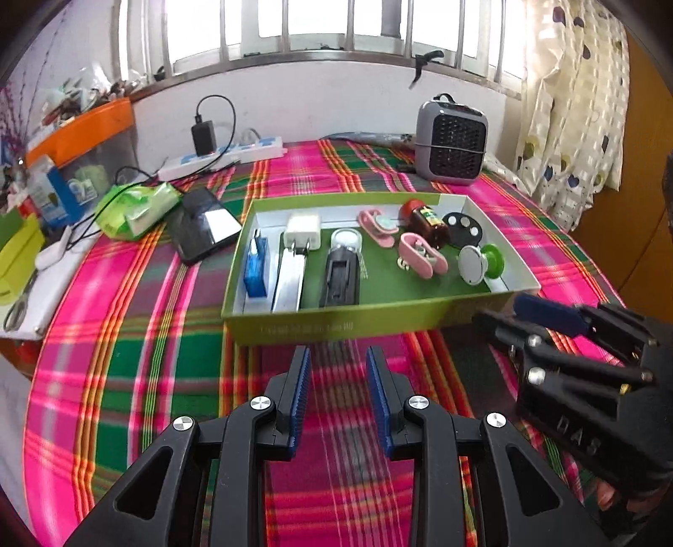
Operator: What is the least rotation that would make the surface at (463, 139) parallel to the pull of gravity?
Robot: 6°.
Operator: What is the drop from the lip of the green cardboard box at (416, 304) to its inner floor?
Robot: 3.4 centimeters.
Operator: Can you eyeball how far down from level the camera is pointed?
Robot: 44°.
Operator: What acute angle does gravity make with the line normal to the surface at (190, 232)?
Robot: 1°.
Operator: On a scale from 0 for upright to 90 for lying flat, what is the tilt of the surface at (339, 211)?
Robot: 8°.
